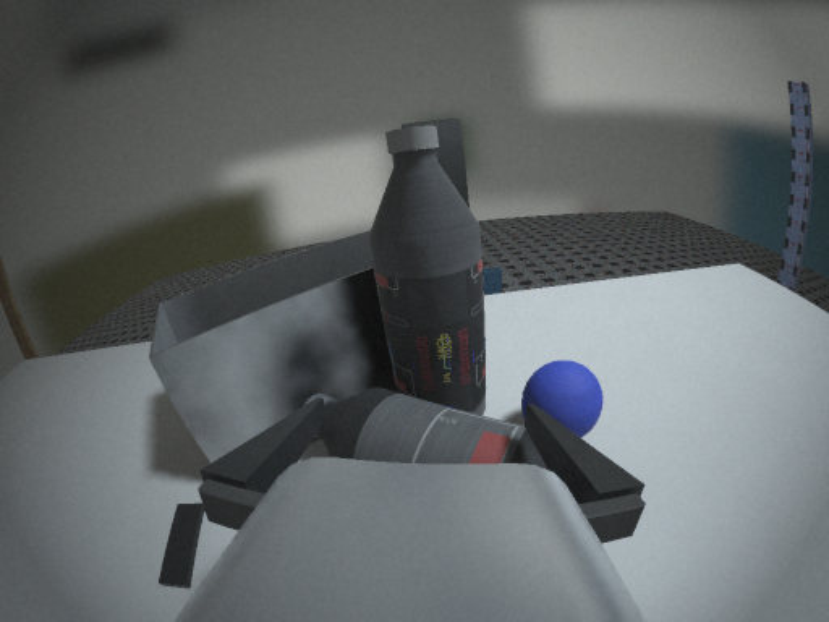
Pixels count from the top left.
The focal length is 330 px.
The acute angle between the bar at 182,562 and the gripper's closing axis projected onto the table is 74 degrees.
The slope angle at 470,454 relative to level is 18 degrees.
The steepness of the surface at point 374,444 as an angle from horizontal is 38 degrees.
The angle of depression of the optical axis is 25 degrees.
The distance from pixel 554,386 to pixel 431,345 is 79 mm.
